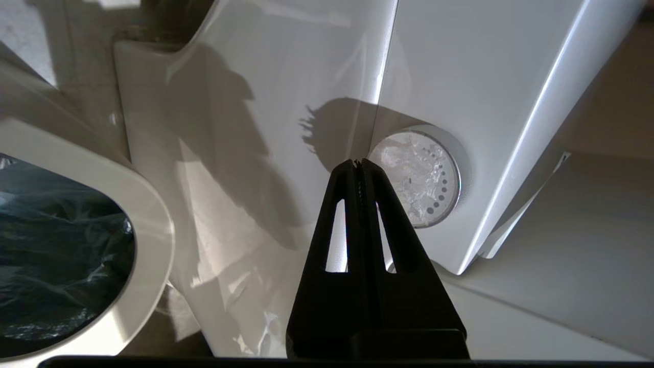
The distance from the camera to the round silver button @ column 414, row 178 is 14.4 centimeters.
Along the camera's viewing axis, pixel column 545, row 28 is 11.3 centimeters out.
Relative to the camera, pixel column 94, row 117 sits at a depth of 49.2 centimeters.
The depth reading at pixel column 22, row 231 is 28.8 centimeters.
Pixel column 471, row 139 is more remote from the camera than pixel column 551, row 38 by 2.3 centimeters.
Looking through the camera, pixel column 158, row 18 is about 50.1 centimeters away.
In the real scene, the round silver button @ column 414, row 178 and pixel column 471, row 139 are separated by 2.8 centimeters, point to point.
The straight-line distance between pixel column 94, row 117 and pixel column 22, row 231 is 26.2 centimeters.
